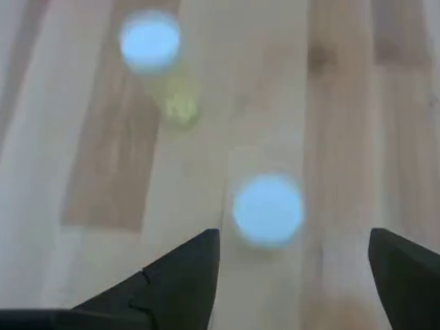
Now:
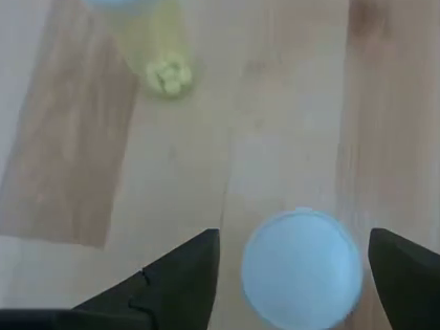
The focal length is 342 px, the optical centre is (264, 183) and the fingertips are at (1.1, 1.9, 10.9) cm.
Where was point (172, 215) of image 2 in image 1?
[187, 210]
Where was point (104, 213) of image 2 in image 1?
[139, 209]
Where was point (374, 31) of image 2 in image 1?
[327, 69]
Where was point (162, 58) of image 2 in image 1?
[177, 98]
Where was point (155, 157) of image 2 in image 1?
[174, 169]
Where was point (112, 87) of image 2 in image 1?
[141, 121]
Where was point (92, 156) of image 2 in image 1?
[130, 170]
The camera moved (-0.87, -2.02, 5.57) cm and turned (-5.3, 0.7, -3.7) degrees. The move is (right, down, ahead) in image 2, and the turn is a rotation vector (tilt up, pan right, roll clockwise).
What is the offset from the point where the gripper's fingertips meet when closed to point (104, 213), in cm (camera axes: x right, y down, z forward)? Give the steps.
Same point in image 1: (139, 209)
Lens distortion: small
With the camera's turn undone = (139, 209) rotated by (5.3, -0.7, 3.7) degrees = (134, 169)
Parallax in y = 169 - 213 = -44 px
Pixels from centre = 169 - 183 = -14 px
Depth = (focal length * move down - pixels from centre * move ahead) / parallax = (342 * (-2.02) - (-14) * 5.57) / (-44) = (-690.84 - (-77.98)) / (-44) = -612.86 / (-44) = 13.9 cm
Right of the camera = (x - centre x) * depth / focal length = (104 - 264) * 13.9 / 342 = -6.5 cm
Down from the camera = (y - centre y) * depth / focal length = (213 - 183) * 13.9 / 342 = 1.2 cm
Offset = (right, down, depth) - fingertips = (-6.5, 1.2, 13.9) - (1.1, 1.9, 10.9) = (-7.6, -0.7, 3.0) cm
Between the fingers? no
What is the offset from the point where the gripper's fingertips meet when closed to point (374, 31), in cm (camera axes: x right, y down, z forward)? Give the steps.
Same point in image 1: (327, 69)
Lens distortion: small
With the camera's turn undone = (327, 69) rotated by (5.3, -0.7, 3.7) degrees = (333, 37)
Parallax in x = 333 - 374 = -41 px
Pixels from centre = 333 - 264 = 69 px
Depth = (focal length * move right - pixels from centre * move ahead) / parallax = (342 * (-0.87) - 69 * 5.57) / (-41) = (-297.54 - 384.33) / (-41) = -681.87 / (-41) = 16.6 cm
Right of the camera = (x - centre x) * depth / focal length = (374 - 264) * 16.6 / 342 = 5.3 cm
Down from the camera = (y - centre y) * depth / focal length = (31 - 183) * 16.6 / 342 = -7.4 cm
Offset = (right, down, depth) - fingertips = (5.3, -7.4, 16.6) - (1.1, 1.9, 10.9) = (4.2, -9.3, 5.7) cm
Between the fingers? no
